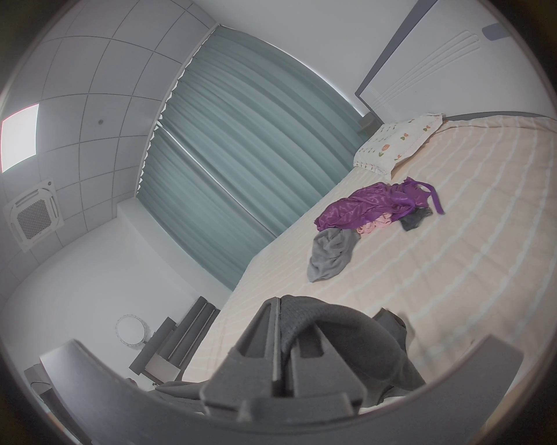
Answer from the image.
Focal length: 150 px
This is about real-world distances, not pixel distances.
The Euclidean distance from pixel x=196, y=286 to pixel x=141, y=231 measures 1.44 m.
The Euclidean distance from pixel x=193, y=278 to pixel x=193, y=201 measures 1.37 m.
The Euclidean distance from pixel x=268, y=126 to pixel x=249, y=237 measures 1.43 m.
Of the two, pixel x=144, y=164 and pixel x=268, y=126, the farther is pixel x=144, y=164.
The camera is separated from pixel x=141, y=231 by 2.12 m.
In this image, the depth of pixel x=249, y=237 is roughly 2.08 m.
